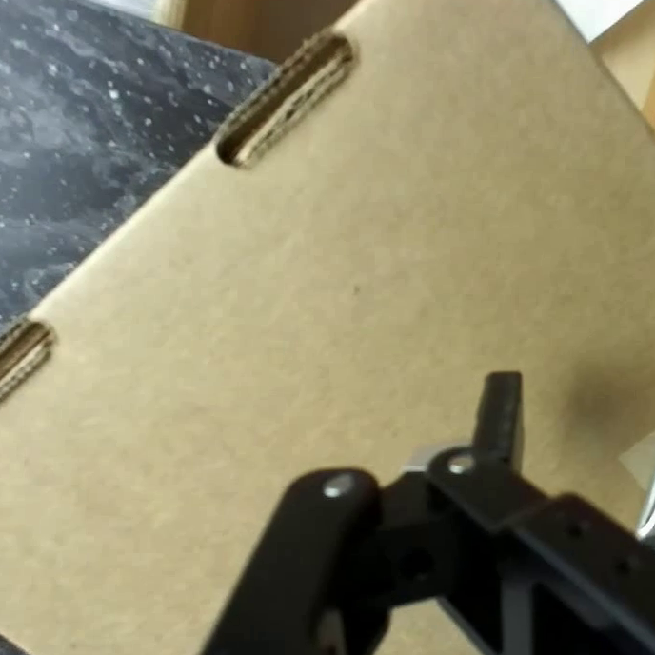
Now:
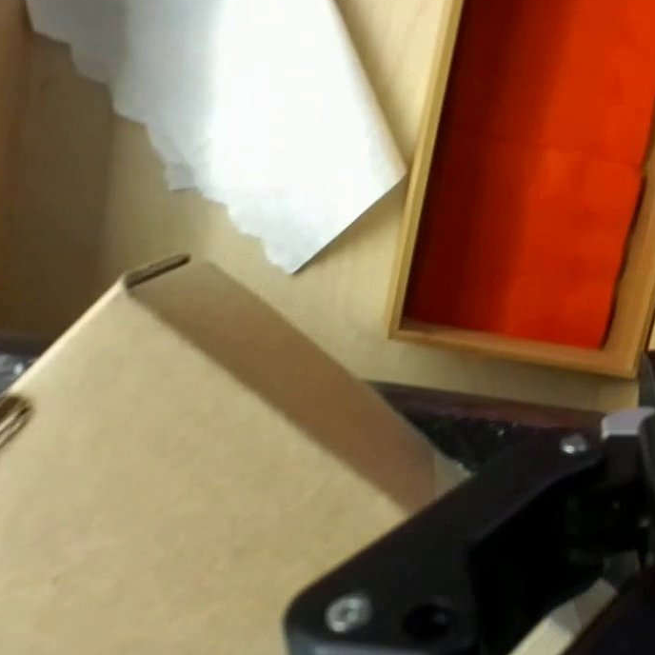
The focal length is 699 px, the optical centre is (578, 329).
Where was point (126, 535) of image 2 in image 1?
[438, 250]
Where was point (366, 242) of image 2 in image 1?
[624, 50]
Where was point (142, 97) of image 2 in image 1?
out of view
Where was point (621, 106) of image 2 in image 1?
out of view
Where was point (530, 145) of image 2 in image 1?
out of view
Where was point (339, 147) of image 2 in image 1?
out of view
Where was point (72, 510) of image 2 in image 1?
[383, 205]
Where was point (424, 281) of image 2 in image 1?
out of view
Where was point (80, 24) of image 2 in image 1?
out of view
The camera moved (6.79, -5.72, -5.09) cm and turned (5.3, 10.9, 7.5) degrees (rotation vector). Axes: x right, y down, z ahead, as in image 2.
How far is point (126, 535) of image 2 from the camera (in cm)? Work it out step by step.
Same point in image 1: (438, 250)
Lens distortion: small
With the camera's turn undone = (438, 250) rotated by (-5.3, -10.9, -7.5) degrees = (288, 341)
Disparity in y = 341 - 535 = -194 px
Pixels from centre = 341 - 329 = 12 px
Depth = (focal length · move down - pixels from centre · move ahead) / disparity = (699 · (-5.72) - 12 · (-5.09)) / (-194) = (-3998.28 - (-61.08)) / (-194) = -3937.2 / (-194) = 20.3 cm
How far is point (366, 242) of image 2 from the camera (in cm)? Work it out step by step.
Same point in image 1: (624, 50)
Lens distortion: small
With the camera's turn undone = (624, 50) rotated by (-5.3, -10.9, -7.5) degrees = (459, 125)
Disparity in y = 125 - 242 = -117 px
Pixels from centre = 125 - 329 = -204 px
Depth = (focal length · move down - pixels from centre · move ahead) / disparity = (699 · (-5.72) - (-204) · (-5.09)) / (-117) = (-3998.28 - 1038.36) / (-117) = -5036.64 / (-117) = 43.0 cm
